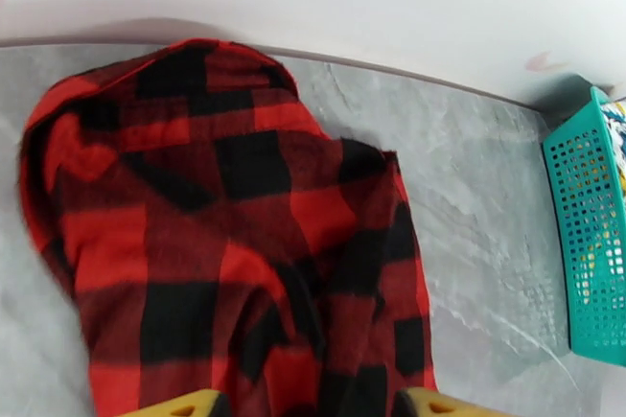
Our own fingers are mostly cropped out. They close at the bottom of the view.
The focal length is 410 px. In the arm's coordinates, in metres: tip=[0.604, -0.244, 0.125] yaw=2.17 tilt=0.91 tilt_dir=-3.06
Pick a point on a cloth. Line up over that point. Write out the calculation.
Cloth: pixel (232, 249)
Where the gripper would land: (208, 365)
Error right in the picture ≈ 0.008 m
Error up in the picture ≈ 0.051 m
Picture right, in the arm's axes = (cos(yaw), sin(yaw)) = (cos(2.17), sin(2.17)) = (-0.564, 0.826)
Picture up, in the arm's axes = (-sin(yaw), cos(yaw)) = (-0.826, -0.564)
Move = error right * picture right + error up * picture up = 0.008 * (-0.564, 0.826) + 0.051 * (-0.826, -0.564) = (-0.047, -0.022) m
Goal = tip + move = (0.604, -0.244) + (-0.047, -0.022) = (0.557, -0.266) m
Length of the move = sqrt((-0.047)^2 + (-0.022)^2) = 0.052 m
Lined up to begin with (within 0.02 m)? 0.052 >= 0.02, so no
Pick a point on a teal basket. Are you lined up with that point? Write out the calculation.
Teal basket: pixel (613, 314)
Where the gripper would land: (208, 365)
Error right in the picture ≈ 0.427 m
Error up in the picture ≈ -0.003 m
Picture right, in the arm's axes = (cos(yaw), sin(yaw)) = (cos(2.17), sin(2.17)) = (-0.564, 0.826)
Picture up, in the arm's axes = (-sin(yaw), cos(yaw)) = (-0.826, -0.564)
Move = error right * picture right + error up * picture up = 0.427 * (-0.564, 0.826) + (-0.003) * (-0.826, -0.564) = (-0.238, 0.354) m
Goal = tip + move = (0.604, -0.244) + (-0.238, 0.354) = (0.366, 0.110) m
Length of the move = sqrt((-0.238)^2 + 0.354^2) = 0.427 m
Lined up (within 0.02 m)? 0.427 >= 0.02, so no
